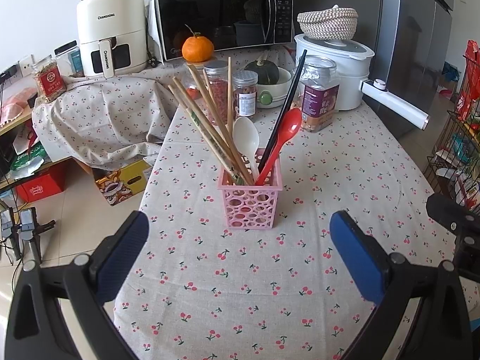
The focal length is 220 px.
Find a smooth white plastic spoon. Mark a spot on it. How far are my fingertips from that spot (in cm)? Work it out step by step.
Where the fingertips would meet: at (237, 208), depth ≈ 13.1 cm
Smooth white plastic spoon: at (246, 139), depth ≈ 28.9 cm
Forward = object depth - fingertip depth = 28.9 - 13.1 = 15.8 cm
Right of the fingertips ≈ 1.2 cm
Down from the fingertips ≈ -5.2 cm
Distance = √(forward² + right² + down²) = √(15.8² + 1.2² + (-5.2)²) = 16.7 cm
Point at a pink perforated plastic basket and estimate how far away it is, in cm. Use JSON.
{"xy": [249, 207], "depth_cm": 27.5}
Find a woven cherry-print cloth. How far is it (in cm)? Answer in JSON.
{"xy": [247, 300], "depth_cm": 22.6}
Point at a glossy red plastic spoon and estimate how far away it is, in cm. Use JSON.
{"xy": [280, 139], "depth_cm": 27.9}
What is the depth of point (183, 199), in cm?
35.8
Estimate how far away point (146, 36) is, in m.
0.604
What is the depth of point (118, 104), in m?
0.575
